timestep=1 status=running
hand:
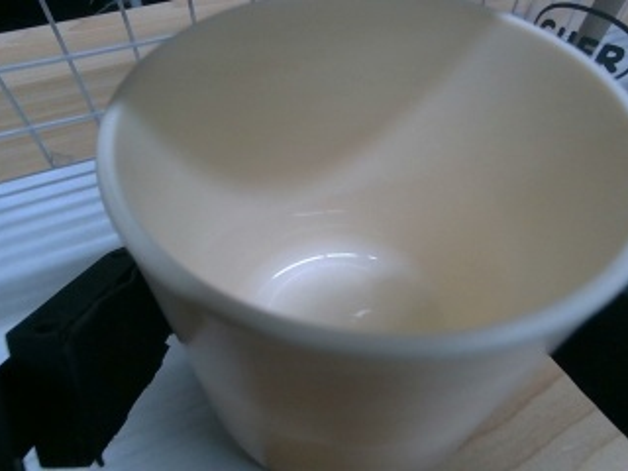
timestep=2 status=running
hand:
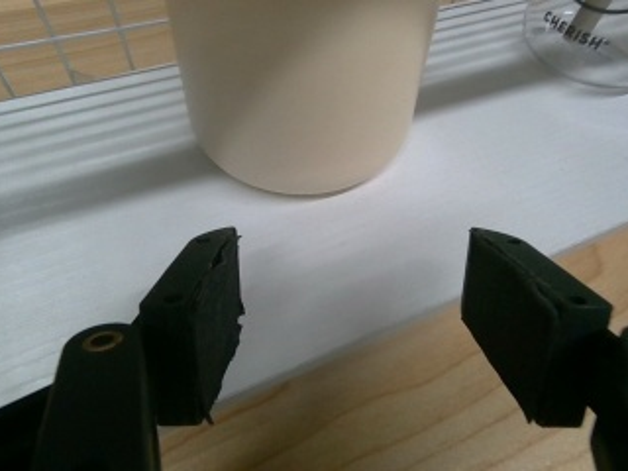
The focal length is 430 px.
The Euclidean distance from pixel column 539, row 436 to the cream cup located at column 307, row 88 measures 12.4 cm.
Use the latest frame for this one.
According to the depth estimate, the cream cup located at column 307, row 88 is 11.8 cm from the camera.
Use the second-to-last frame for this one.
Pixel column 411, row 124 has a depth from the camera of 10.6 cm.
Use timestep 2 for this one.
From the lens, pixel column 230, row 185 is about 15.7 cm away.
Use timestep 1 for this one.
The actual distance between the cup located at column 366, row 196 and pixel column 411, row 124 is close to 3.0 cm.
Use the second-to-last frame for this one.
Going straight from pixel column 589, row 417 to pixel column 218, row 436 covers 12.1 cm.
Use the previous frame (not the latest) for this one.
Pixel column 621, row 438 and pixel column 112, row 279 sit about 15.9 cm from each other.
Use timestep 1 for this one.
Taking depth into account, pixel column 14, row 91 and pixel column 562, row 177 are 29.3 cm apart.
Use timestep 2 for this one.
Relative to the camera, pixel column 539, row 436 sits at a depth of 12.9 cm.
